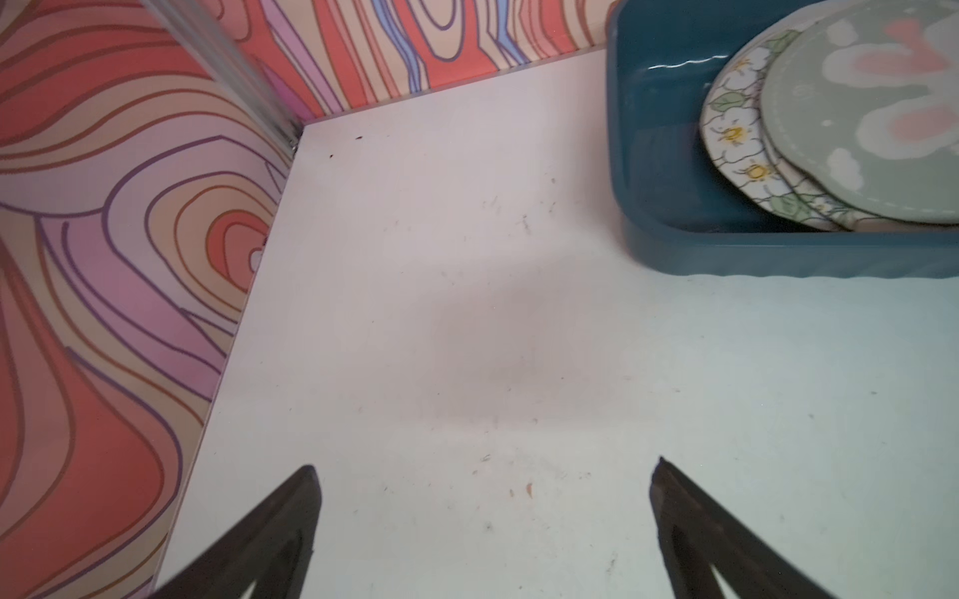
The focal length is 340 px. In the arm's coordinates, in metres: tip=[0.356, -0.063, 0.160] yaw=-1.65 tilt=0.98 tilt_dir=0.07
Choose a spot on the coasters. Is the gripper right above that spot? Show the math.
Coasters: at (856, 145)
Going straight down, the gripper lands at: (531, 486)
Gap right in the picture ≈ 0.233 m
Gap up in the picture ≈ 0.184 m
Picture right, in the arm's axes = (cos(yaw), sin(yaw)) = (cos(-1.65), sin(-1.65)) = (-0.079, -0.997)
Picture up, in the arm's axes = (-sin(yaw), cos(yaw)) = (0.997, -0.079)
Move = gap right × picture right + gap up × picture up = 0.233 × (-0.079, -0.997) + 0.184 × (0.997, -0.079) = (0.165, -0.247) m
Target = tip + move = (0.356, -0.063) + (0.165, -0.247) = (0.521, -0.310) m
Distance to move = √(0.165² + (-0.247)²) = 0.297 m
Lined up (within 0.02 m)? 0.297 ≥ 0.02, so no
